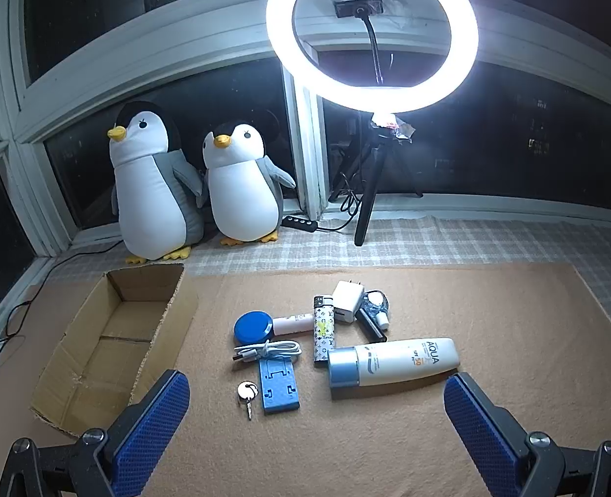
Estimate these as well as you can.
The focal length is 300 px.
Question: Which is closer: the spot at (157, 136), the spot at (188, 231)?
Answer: the spot at (157, 136)

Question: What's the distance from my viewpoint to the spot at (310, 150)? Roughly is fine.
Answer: 51 centimetres

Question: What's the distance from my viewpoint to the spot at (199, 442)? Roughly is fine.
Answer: 25 centimetres

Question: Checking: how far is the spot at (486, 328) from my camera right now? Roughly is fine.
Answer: 33 centimetres

